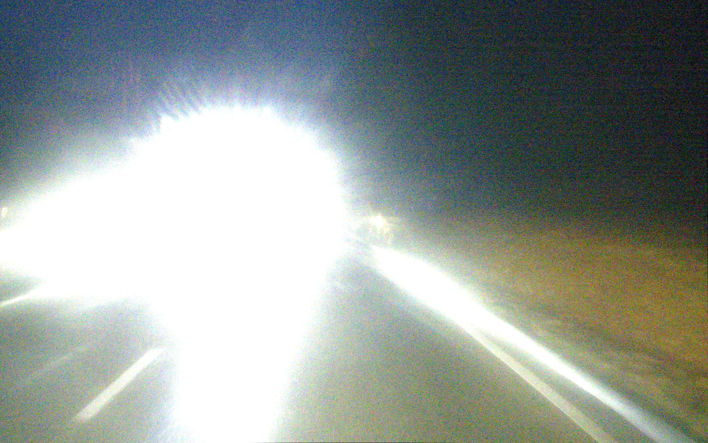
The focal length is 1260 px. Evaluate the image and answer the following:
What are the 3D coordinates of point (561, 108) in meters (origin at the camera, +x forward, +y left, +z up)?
(34.67, -5.75, 2.96)

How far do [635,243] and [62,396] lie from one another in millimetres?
10530

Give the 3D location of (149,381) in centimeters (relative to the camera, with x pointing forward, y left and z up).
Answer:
(1061, 170, -137)

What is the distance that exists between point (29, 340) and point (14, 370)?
2.40m

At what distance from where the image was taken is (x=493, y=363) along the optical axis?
1177 centimetres

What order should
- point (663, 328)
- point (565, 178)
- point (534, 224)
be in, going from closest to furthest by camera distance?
1. point (663, 328)
2. point (534, 224)
3. point (565, 178)

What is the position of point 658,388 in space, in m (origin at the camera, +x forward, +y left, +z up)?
(9.59, -2.33, -1.29)

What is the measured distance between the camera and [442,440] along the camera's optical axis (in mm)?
8244

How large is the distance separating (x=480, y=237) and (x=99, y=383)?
976 inches

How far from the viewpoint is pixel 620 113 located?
92.5 ft

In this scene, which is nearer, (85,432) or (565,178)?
(85,432)

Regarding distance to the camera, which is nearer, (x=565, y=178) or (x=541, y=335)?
(x=541, y=335)

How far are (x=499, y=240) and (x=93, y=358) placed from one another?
1866cm

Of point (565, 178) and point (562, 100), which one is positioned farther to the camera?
point (562, 100)

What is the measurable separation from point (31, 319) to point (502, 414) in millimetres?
7946

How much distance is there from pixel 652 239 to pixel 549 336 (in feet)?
16.1

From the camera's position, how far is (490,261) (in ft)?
87.7

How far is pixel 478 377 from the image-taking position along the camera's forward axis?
36.8ft

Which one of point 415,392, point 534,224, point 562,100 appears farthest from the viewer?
point 562,100

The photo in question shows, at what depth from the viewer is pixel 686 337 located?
1214 centimetres

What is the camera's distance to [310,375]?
11.0 meters

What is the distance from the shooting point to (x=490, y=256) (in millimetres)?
27475

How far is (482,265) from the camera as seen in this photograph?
26.9 meters
